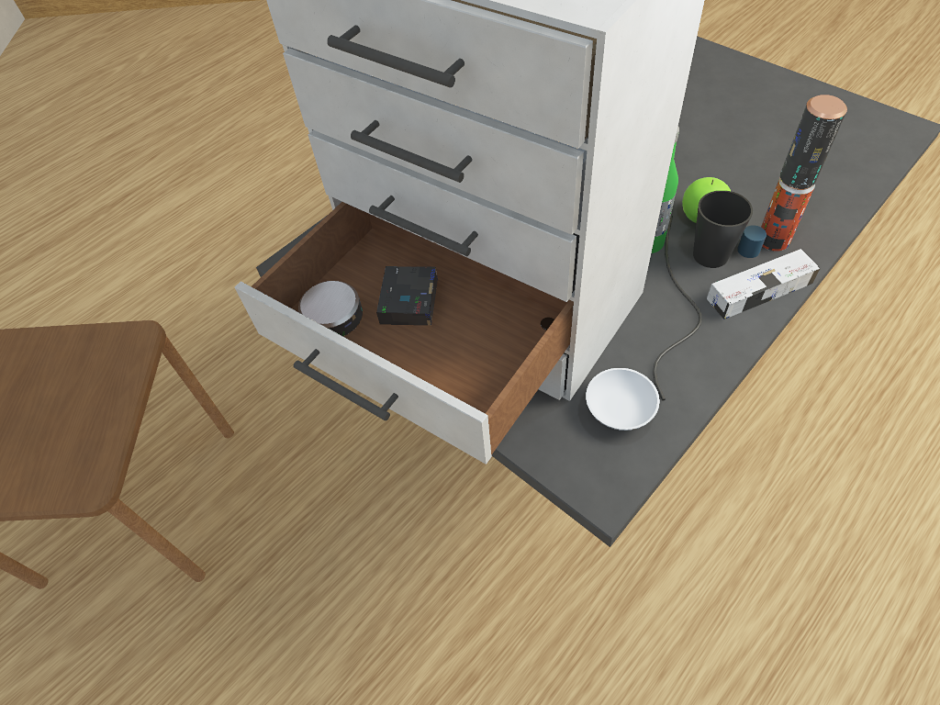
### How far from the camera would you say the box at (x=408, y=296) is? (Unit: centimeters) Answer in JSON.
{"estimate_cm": 96}

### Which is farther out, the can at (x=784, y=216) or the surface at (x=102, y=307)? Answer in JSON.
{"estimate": "surface at (x=102, y=307)"}

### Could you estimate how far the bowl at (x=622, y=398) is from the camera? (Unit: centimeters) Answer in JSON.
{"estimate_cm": 101}

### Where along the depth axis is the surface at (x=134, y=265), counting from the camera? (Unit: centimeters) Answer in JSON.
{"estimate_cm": 223}

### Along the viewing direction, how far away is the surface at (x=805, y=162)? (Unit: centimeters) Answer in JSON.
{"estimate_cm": 101}

